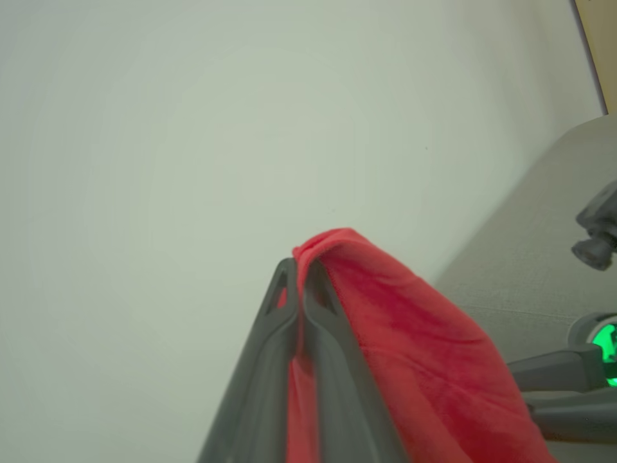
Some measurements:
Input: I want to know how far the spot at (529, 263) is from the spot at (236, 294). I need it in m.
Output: 0.52
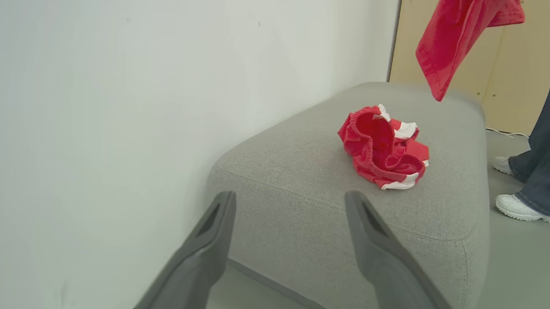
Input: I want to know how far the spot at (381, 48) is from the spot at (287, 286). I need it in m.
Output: 1.32
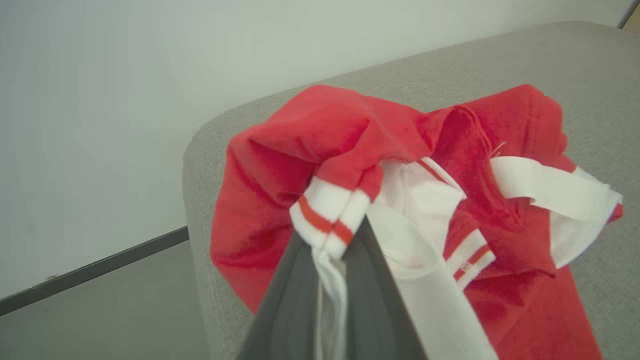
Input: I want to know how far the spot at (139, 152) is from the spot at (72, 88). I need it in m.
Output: 0.14
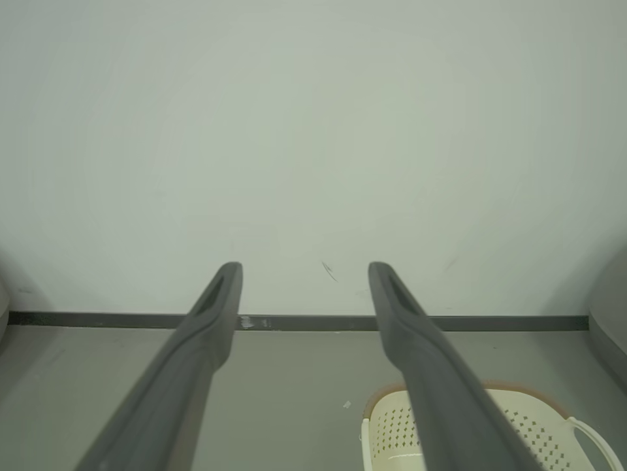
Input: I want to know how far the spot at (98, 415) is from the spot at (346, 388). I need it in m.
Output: 0.44
